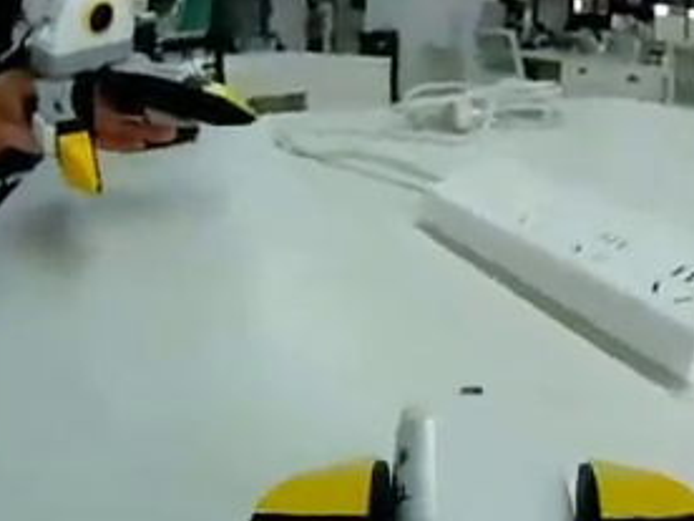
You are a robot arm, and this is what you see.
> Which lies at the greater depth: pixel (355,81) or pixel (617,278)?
Pixel (355,81)
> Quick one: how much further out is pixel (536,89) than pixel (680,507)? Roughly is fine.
24 inches
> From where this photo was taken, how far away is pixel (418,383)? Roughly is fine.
7 inches
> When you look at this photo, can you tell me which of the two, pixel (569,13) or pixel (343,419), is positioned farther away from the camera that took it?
Pixel (569,13)
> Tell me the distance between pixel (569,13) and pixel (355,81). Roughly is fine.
149 inches
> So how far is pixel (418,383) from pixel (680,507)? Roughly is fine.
5 inches
